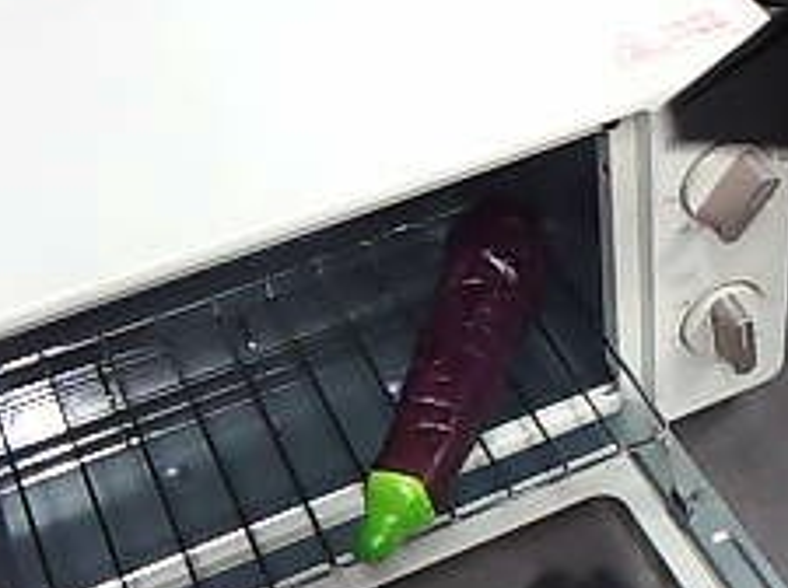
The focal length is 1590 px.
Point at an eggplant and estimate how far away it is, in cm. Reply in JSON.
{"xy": [495, 246], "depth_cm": 61.2}
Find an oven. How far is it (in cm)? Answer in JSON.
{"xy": [92, 211], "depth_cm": 51.6}
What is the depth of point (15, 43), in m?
0.585
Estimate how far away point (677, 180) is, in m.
0.578
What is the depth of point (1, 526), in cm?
63.5
